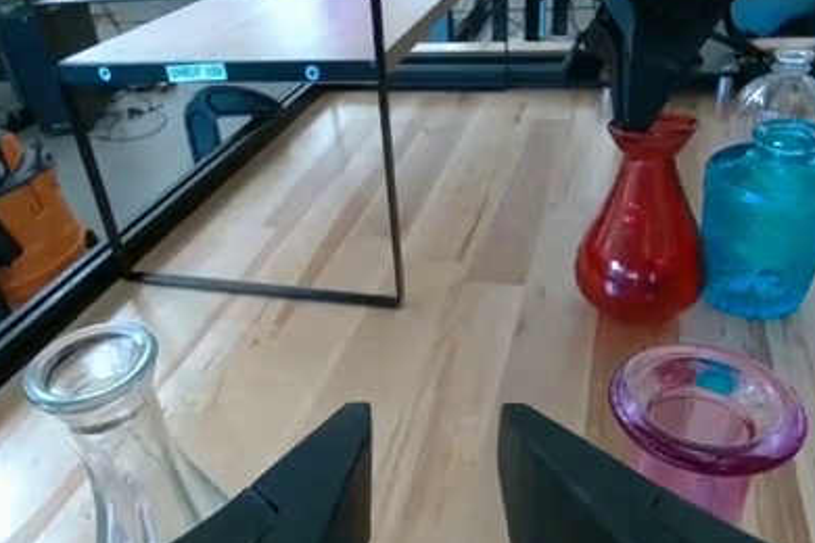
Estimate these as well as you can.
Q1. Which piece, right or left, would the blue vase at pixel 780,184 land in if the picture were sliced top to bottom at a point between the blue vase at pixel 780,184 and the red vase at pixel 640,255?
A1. right

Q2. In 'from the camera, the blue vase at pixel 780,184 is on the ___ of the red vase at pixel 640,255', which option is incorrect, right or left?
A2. left

